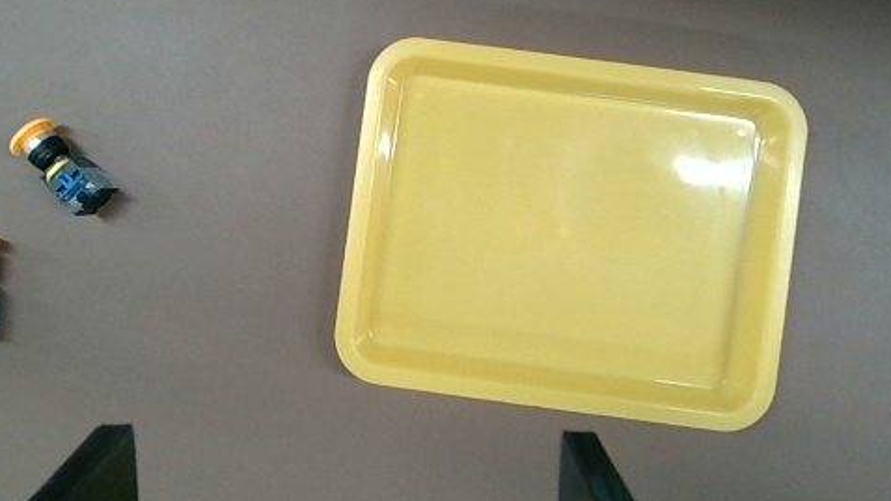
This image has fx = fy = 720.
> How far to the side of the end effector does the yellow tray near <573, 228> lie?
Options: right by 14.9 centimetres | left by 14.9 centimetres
right by 14.9 centimetres
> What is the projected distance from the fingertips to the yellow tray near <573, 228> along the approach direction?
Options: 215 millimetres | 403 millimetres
403 millimetres
